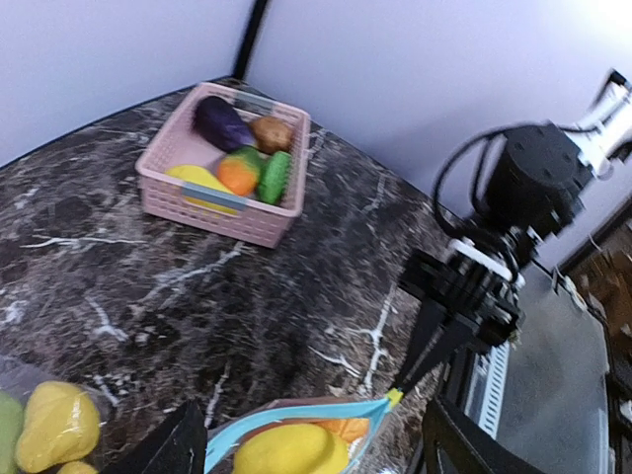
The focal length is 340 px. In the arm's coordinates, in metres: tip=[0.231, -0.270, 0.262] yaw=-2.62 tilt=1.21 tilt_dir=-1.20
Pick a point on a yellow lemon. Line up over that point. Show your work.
Yellow lemon: at (303, 448)
Going straight down, the gripper lands at: (238, 461)
Error right in the picture ≈ 0.040 m
Error up in the picture ≈ 0.010 m
Picture right, in the arm's axes = (cos(yaw), sin(yaw)) = (cos(-2.62), sin(-2.62)) = (-0.867, -0.498)
Picture up, in the arm's axes = (-sin(yaw), cos(yaw)) = (0.498, -0.867)
Move = error right * picture right + error up * picture up = 0.040 * (-0.867, -0.498) + 0.010 * (0.498, -0.867) = (-0.030, -0.029) m
Goal = tip + move = (0.231, -0.270) + (-0.030, -0.029) = (0.201, -0.299) m
Length of the move = sqrt((-0.030)^2 + (-0.029)^2) = 0.042 m
Lined up to begin with (within 0.02 m)? 0.042 >= 0.02, so no
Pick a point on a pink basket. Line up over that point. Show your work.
Pink basket: at (258, 222)
Going straight down, the gripper lands at: (238, 461)
Error right in the picture ≈ 0.004 m
Error up in the picture ≈ 0.282 m
Picture right, in the arm's axes = (cos(yaw), sin(yaw)) = (cos(-2.62), sin(-2.62)) = (-0.867, -0.498)
Picture up, in the arm's axes = (-sin(yaw), cos(yaw)) = (0.498, -0.867)
Move = error right * picture right + error up * picture up = 0.004 * (-0.867, -0.498) + 0.282 * (0.498, -0.867) = (0.137, -0.246) m
Goal = tip + move = (0.231, -0.270) + (0.137, -0.246) = (0.368, -0.516) m
Length of the move = sqrt(0.137^2 + (-0.246)^2) = 0.282 m
Lined up to begin with (within 0.02 m)? 0.282 >= 0.02, so no
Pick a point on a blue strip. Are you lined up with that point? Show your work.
Blue strip: at (196, 192)
Going straight down, the gripper lands at: (238, 461)
Error right in the picture ≈ -0.078 m
Error up in the picture ≈ 0.273 m
Picture right, in the arm's axes = (cos(yaw), sin(yaw)) = (cos(-2.62), sin(-2.62)) = (-0.867, -0.498)
Picture up, in the arm's axes = (-sin(yaw), cos(yaw)) = (0.498, -0.867)
Move = error right * picture right + error up * picture up = -0.078 * (-0.867, -0.498) + 0.273 * (0.498, -0.867) = (0.204, -0.198) m
Goal = tip + move = (0.231, -0.270) + (0.204, -0.198) = (0.435, -0.468) m
Length of the move = sqrt(0.204^2 + (-0.198)^2) = 0.284 m
Lined up (within 0.02 m)? 0.284 >= 0.02, so no
